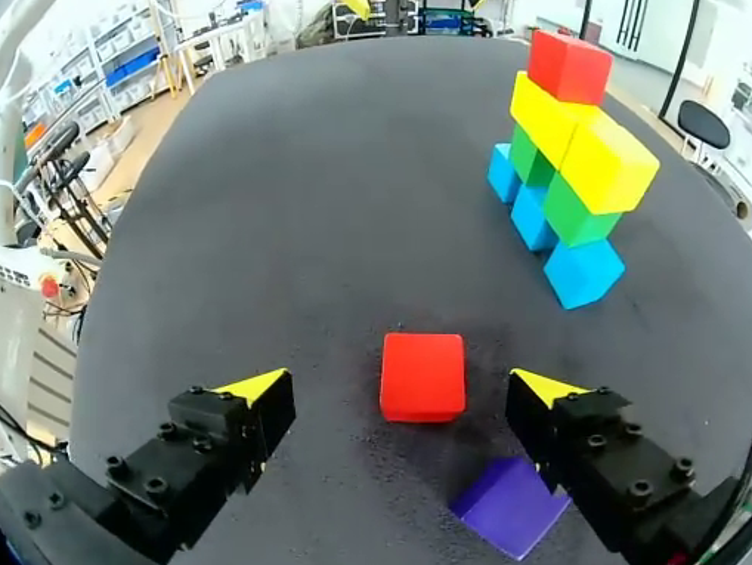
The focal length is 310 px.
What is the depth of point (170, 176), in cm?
22.7
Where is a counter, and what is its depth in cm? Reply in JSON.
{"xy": [254, 188], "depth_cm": 21.0}
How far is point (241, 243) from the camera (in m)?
0.178
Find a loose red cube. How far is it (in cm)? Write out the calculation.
Location: (421, 377)
Endpoints: (380, 377), (466, 377)
Apparent span = 466 - 380 = 86 px
Actual span ≈ 3.0 cm
Depth = focal length · actual span / apparent span = 310 · 3.0 / 86 = 10.8 cm
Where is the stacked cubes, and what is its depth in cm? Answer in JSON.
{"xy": [565, 172], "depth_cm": 12.8}
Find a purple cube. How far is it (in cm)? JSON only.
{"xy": [508, 508], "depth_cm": 7.5}
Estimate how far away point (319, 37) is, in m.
2.877
